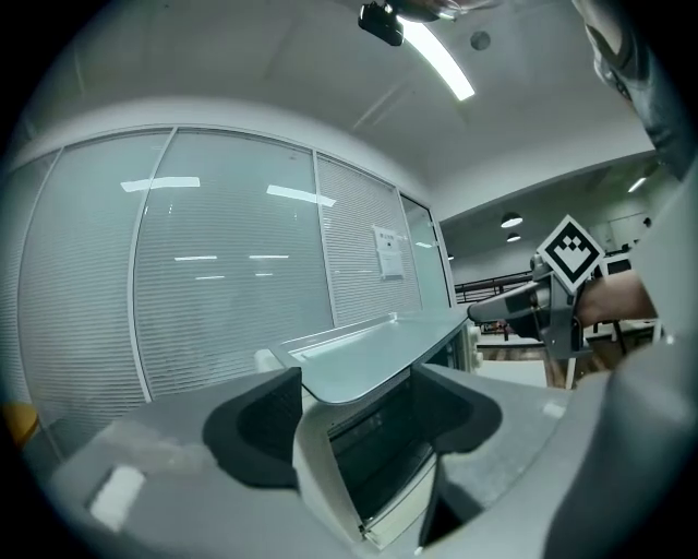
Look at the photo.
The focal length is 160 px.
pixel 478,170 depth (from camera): 1.68 m.
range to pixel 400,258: 1.53 m.
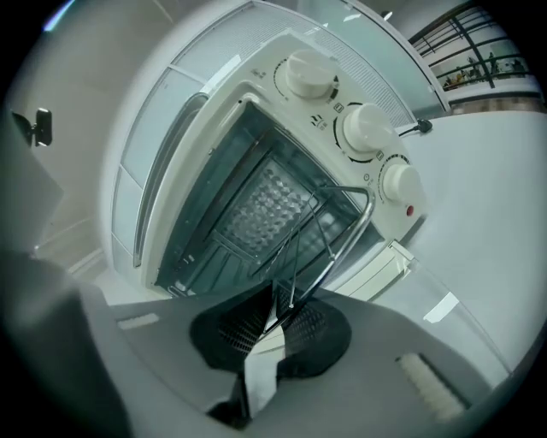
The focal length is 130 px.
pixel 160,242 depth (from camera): 0.13 m.
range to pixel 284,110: 0.08 m.
